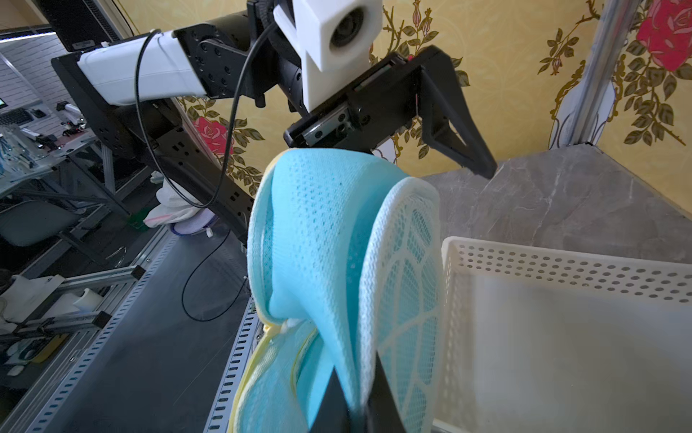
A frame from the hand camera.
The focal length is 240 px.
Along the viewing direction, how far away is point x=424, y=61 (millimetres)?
175mm

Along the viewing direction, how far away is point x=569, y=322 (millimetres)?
372mm

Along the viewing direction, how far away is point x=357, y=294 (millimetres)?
86mm

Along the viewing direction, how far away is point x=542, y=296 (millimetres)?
407mm

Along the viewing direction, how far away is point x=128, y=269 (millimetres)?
679mm

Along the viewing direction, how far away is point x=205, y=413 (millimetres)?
402mm

